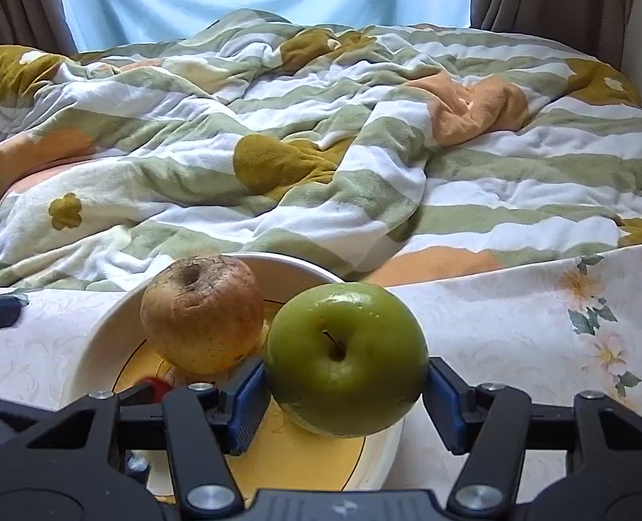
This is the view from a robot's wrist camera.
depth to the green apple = 11.4 cm
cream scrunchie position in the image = Cream scrunchie not found
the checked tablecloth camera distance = Can't see any checked tablecloth
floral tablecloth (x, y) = 551,322
